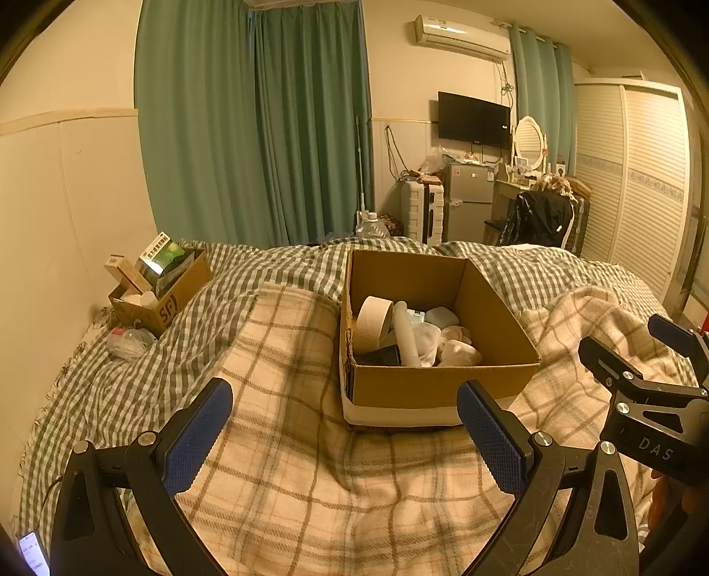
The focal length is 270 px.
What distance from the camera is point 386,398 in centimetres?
22.0

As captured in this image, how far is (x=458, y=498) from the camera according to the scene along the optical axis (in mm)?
194

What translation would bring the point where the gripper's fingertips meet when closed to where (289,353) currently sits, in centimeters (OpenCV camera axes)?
(-6.6, 2.6, 19.4)

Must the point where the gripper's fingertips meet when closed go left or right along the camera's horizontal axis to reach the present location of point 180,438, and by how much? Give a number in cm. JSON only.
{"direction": "left", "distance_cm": 4.9}

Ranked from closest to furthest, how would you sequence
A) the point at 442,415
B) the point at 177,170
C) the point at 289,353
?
the point at 442,415 < the point at 289,353 < the point at 177,170

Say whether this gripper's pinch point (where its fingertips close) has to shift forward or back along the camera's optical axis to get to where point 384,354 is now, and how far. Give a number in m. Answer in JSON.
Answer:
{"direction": "forward", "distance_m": 0.150}

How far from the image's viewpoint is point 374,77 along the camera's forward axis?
1679 mm

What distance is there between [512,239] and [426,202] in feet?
2.396

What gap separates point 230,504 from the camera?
17.2cm

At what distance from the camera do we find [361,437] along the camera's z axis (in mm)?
265

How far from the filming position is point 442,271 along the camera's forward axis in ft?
1.265

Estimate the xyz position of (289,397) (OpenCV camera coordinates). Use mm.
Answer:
(-59, 101, 278)

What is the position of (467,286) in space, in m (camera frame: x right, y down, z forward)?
(0.182, -0.025, 0.373)

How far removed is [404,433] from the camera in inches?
10.24

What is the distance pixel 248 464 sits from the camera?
20.8 centimetres

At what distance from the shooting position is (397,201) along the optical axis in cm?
223.5

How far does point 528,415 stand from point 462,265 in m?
0.233

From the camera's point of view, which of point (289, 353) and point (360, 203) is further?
point (360, 203)

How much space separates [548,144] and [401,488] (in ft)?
9.911

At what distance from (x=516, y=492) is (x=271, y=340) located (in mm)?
308

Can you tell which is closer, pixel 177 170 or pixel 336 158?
pixel 177 170

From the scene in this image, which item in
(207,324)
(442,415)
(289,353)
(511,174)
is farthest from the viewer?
(511,174)

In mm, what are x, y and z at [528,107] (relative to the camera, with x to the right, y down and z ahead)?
(1739, -1850, 1603)

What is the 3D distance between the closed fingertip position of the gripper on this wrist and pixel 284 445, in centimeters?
15.3

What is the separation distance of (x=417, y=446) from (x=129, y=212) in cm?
84.8

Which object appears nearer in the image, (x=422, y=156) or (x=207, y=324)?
(x=207, y=324)

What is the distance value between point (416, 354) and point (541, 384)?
186mm
